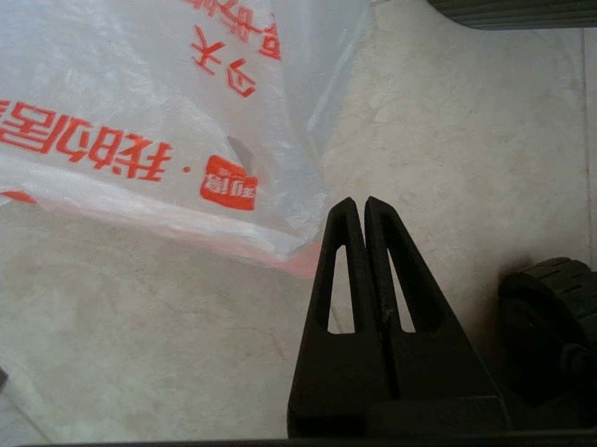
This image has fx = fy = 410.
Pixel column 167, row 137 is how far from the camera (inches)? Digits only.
10.0

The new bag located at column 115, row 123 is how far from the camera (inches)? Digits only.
9.9

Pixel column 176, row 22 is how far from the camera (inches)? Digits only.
9.1

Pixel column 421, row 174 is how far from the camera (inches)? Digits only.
15.0

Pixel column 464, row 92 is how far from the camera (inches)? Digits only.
14.5

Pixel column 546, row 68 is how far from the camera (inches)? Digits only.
14.9

